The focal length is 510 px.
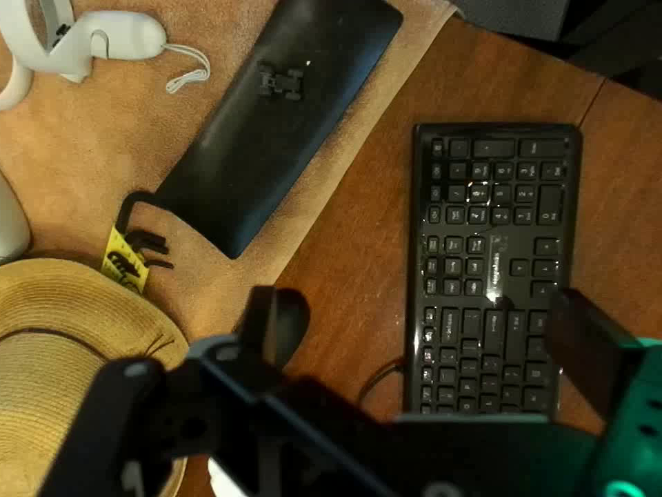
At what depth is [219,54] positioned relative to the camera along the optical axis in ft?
1.548

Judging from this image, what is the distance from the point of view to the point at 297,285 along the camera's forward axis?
505mm

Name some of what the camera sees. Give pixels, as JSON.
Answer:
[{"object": "cable", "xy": [380, 377]}]

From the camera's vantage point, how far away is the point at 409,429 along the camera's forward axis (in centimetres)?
9.3

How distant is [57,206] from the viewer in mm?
532

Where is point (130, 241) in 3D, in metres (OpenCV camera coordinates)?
(-0.210, -0.007, 0.523)

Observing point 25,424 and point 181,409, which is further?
point 25,424

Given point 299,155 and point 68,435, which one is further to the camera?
point 299,155

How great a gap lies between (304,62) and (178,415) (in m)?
0.401

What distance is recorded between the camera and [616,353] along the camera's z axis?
0.417 ft

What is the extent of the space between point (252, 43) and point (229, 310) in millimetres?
262

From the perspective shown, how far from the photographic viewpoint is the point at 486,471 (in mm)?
84

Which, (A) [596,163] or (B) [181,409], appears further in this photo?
(A) [596,163]

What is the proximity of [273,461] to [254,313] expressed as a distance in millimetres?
47

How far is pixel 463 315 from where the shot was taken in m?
0.462

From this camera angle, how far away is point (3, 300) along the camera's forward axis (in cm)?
50.6

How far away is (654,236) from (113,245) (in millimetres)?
508

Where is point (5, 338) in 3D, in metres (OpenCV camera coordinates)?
(-0.328, 0.091, 0.498)
